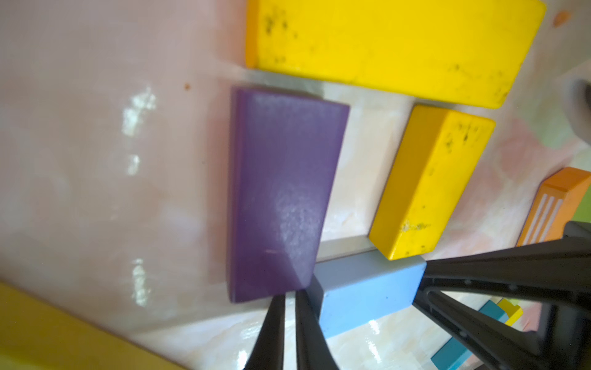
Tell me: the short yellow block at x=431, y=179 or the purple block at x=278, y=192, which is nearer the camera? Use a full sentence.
Between the short yellow block at x=431, y=179 and the purple block at x=278, y=192, the one closer to the camera is the purple block.
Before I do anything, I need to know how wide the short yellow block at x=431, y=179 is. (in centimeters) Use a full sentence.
To fit around the short yellow block at x=431, y=179, the fingers should spread 3.2 cm.
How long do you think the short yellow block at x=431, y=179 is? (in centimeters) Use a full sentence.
The estimated length of the short yellow block at x=431, y=179 is 5.8 cm.
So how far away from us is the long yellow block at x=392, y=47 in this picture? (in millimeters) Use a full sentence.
In camera coordinates, the long yellow block at x=392, y=47 has a depth of 50 mm.
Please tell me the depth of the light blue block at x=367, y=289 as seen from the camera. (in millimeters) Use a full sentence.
The camera sees the light blue block at x=367, y=289 at a depth of 87 mm.
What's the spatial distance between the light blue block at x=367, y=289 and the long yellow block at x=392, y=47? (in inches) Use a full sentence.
The light blue block at x=367, y=289 and the long yellow block at x=392, y=47 sit about 3.2 in from each other.
